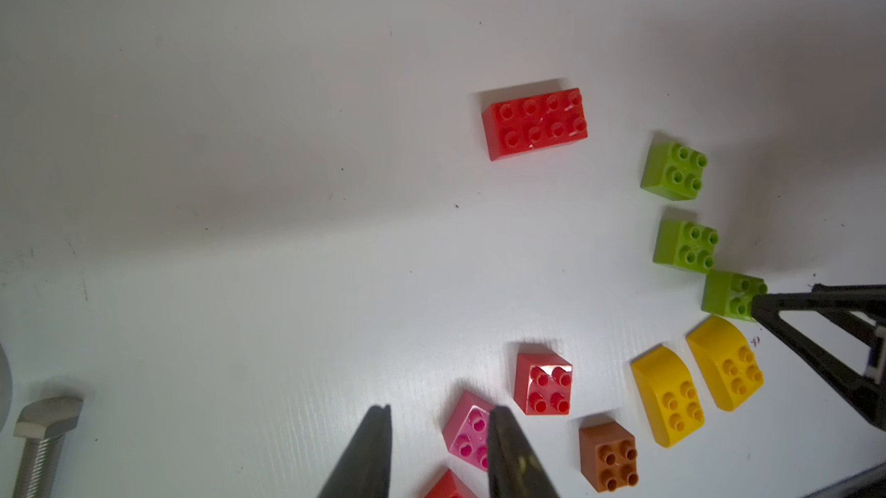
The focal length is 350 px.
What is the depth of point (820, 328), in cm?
29.7
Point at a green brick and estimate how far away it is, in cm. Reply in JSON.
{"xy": [673, 168], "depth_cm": 24.2}
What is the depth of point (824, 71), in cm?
29.4
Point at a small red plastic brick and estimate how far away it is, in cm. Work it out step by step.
Pixel: (542, 121)
Endpoints: (486, 133), (584, 114)
Span in pixels = √((584 - 486)² + (133 - 114)²) = 100 px
Physical span ≈ 6.7 cm
Depth = focal length · physical span / span in pixels = 350 · 6.7 / 100 = 23.4 cm
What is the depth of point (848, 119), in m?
0.300
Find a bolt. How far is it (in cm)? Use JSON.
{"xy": [48, 417], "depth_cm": 17.5}
